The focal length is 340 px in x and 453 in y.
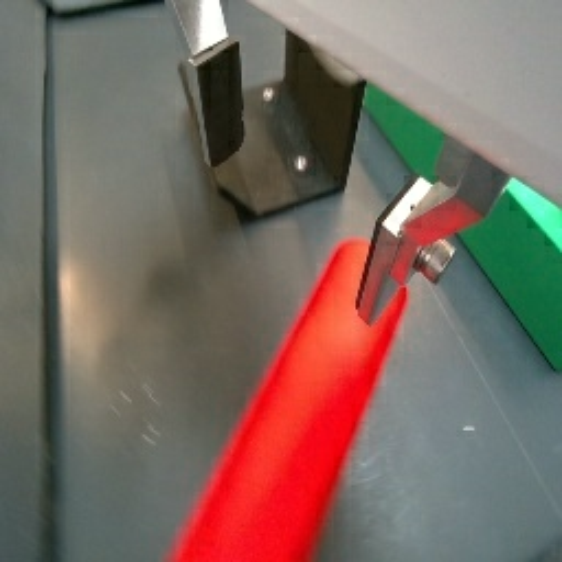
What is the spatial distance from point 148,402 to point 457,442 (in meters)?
0.179

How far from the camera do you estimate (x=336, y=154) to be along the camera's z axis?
10.38 inches

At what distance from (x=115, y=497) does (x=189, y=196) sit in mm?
166

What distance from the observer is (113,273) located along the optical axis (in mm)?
238

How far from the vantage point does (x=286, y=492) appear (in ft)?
0.446

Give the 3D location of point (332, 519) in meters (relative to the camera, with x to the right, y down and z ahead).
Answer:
(0.030, 0.092, 0.175)

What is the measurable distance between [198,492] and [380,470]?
0.098 metres

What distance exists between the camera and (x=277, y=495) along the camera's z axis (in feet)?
0.444

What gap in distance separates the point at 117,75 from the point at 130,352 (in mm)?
238

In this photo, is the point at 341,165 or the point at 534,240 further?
the point at 341,165

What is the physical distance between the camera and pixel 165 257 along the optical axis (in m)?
0.245

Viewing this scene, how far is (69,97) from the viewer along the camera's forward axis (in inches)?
12.73

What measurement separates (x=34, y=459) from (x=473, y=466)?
234 millimetres

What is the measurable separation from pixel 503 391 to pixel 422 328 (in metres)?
0.054

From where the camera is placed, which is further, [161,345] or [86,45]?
[86,45]

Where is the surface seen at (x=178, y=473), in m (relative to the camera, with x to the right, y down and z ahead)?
(-0.051, 0.078, 0.183)

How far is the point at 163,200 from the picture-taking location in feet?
0.883

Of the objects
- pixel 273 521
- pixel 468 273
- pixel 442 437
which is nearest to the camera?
pixel 273 521

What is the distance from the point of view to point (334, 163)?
0.269 metres

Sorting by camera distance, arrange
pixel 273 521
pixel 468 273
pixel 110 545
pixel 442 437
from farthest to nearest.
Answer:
pixel 468 273
pixel 442 437
pixel 110 545
pixel 273 521

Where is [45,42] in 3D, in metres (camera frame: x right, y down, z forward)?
(-0.240, -0.187, 0.355)

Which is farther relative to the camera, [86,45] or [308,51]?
[86,45]

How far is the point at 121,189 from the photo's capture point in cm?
27.3
